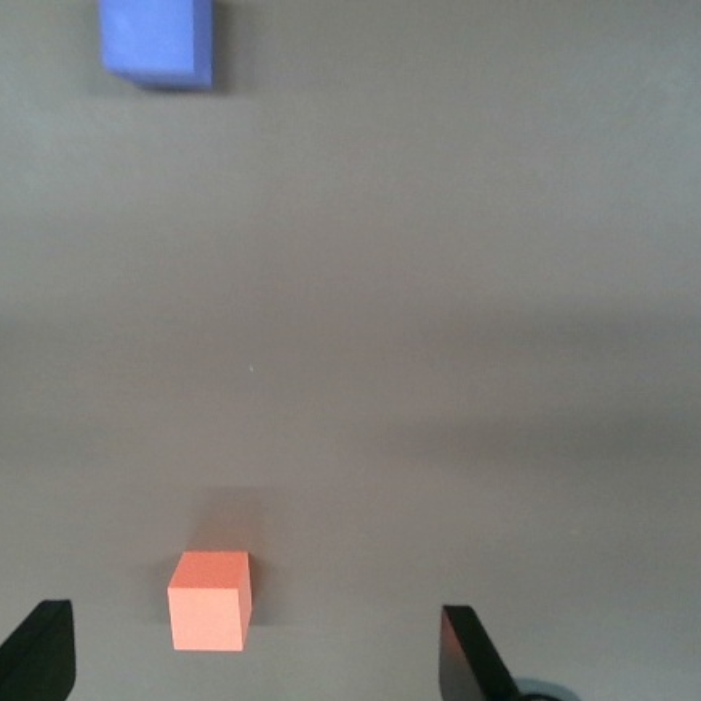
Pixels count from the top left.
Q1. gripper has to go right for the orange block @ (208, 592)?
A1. No.

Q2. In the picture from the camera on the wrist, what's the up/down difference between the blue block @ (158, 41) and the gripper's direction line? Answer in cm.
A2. 25.2 cm up.

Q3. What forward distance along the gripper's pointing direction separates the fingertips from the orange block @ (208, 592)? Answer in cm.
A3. ~34.8 cm.

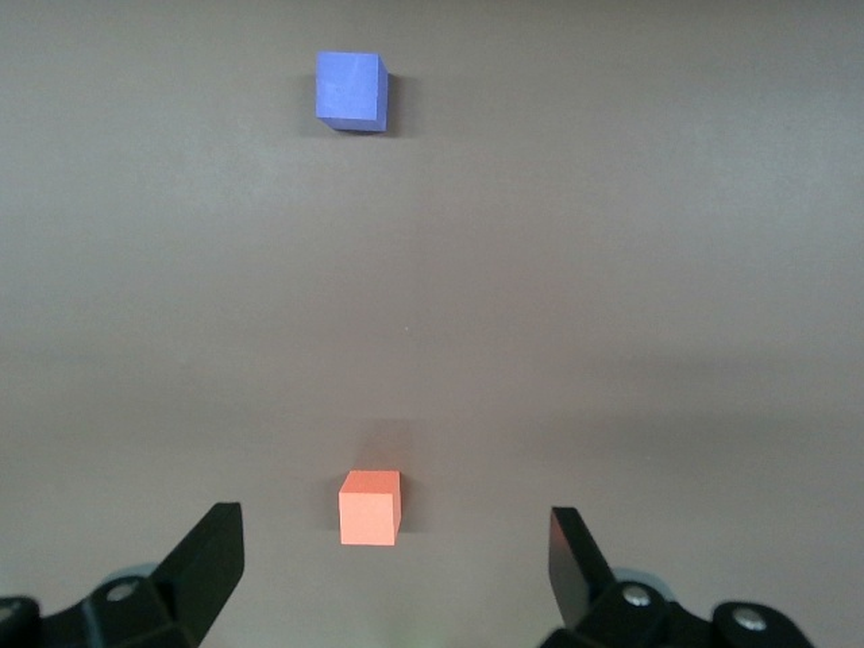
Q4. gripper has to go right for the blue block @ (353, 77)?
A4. No.

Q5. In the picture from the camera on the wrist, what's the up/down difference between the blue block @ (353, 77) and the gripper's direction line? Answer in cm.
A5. 25.6 cm up.

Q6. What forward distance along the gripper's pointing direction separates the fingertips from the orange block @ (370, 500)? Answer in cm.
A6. ~39.9 cm.

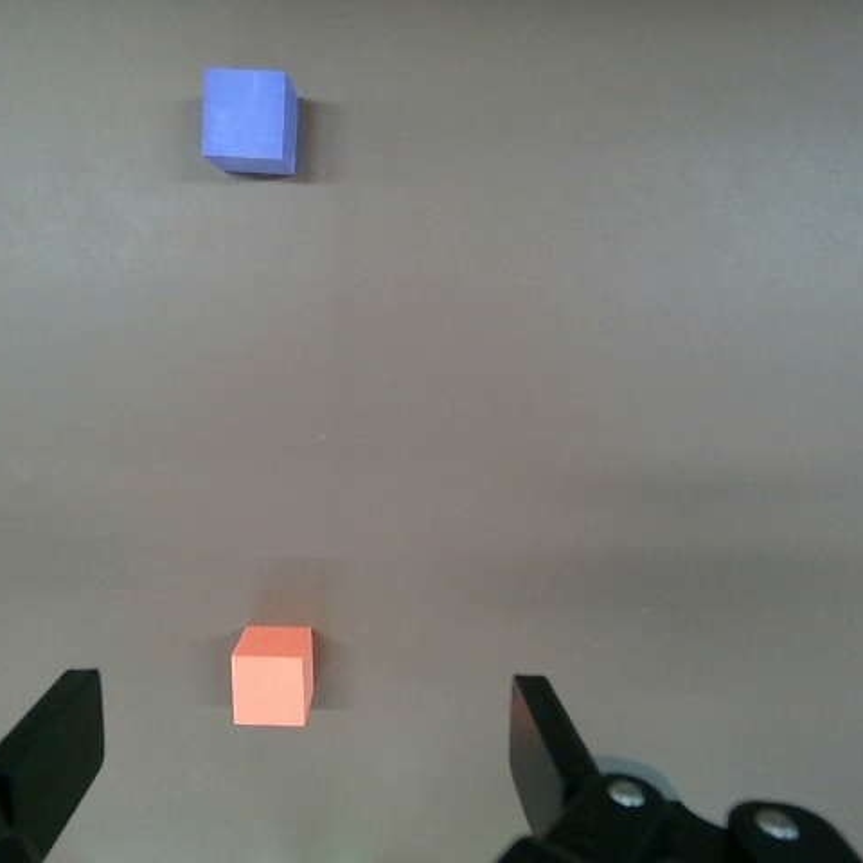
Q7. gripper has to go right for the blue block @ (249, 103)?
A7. No.

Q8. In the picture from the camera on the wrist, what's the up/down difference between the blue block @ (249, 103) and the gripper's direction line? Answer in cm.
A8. 25.6 cm up.

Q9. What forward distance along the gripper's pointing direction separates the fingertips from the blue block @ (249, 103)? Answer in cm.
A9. ~36.2 cm.

